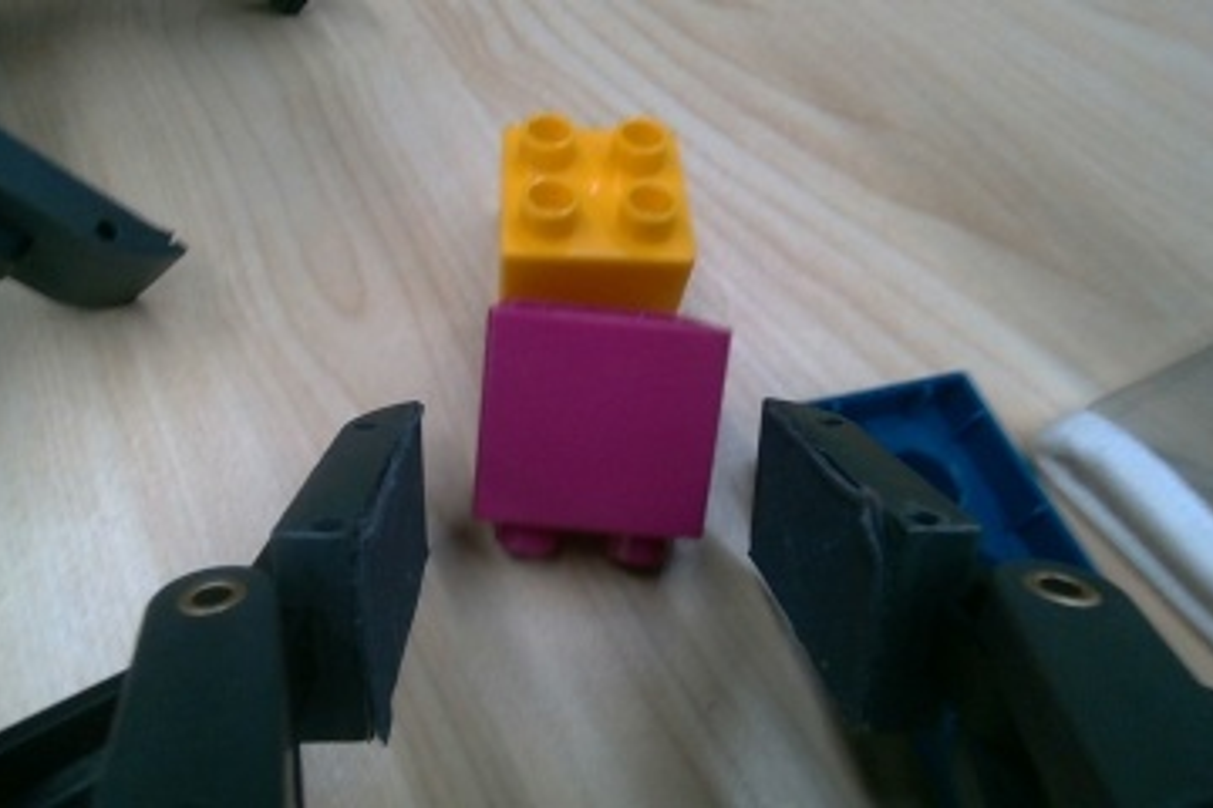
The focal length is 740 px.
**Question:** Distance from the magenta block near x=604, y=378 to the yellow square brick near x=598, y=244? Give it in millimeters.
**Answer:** They're about 29 millimeters apart.

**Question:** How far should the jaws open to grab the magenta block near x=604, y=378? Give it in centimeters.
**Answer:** Maybe 2.8 centimeters.

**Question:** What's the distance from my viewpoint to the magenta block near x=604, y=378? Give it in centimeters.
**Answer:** Around 9.9 centimeters.

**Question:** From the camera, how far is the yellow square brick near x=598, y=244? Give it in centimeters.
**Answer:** It's roughly 11.8 centimeters from the lens.

